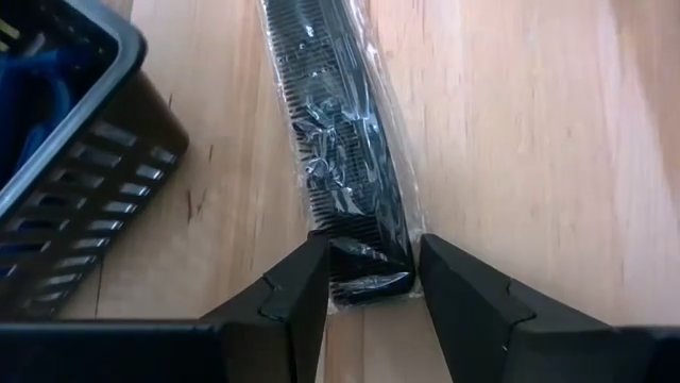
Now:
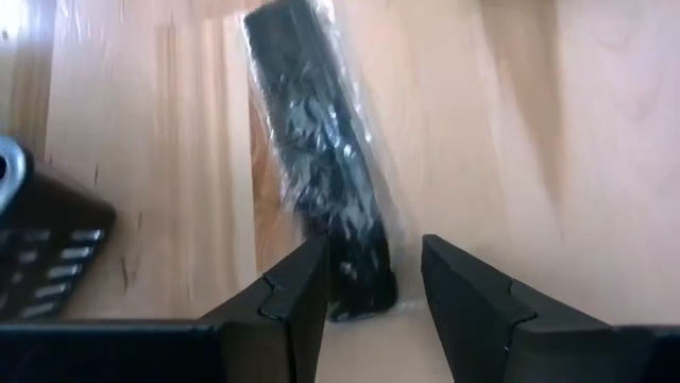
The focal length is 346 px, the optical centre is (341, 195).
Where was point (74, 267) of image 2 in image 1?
[144, 188]
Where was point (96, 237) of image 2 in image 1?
[168, 161]
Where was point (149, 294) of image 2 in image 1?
[212, 230]
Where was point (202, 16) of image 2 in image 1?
out of view
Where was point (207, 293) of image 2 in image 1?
[274, 236]
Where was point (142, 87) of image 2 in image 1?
[225, 17]
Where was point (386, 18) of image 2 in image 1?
out of view
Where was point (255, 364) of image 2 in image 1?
on the gripper
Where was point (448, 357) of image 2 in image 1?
on the gripper
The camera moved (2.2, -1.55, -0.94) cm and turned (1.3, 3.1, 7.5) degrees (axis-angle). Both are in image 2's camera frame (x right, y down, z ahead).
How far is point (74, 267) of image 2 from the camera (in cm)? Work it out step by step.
In image 1: (144, 188)
Lens distortion: small
Without the rotation = (144, 188) rotated by (-1.3, -3.1, -7.5) degrees = (120, 224)
Disparity in x = 120 - 74 = 46 px
Pixels from centre = 120 - 341 = -221 px
Depth = (focal length · move right - pixels from centre · move ahead) / disparity = (346 · 2.2 - (-221) · (-0.94)) / 46 = (761.2 - 207.74) / 46 = 553.46 / 46 = 12.0 cm
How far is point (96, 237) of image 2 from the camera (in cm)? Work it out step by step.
In image 1: (168, 161)
Lens distortion: small
Without the rotation = (168, 161) rotated by (-1.3, -3.1, -7.5) degrees = (142, 193)
Disparity in x = 142 - 96 = 46 px
Pixels from centre = 142 - 341 = -199 px
Depth = (focal length · move right - pixels from centre · move ahead) / disparity = (346 · 2.2 - (-199) · (-0.94)) / 46 = (761.2 - 187.06) / 46 = 574.14 / 46 = 12.5 cm
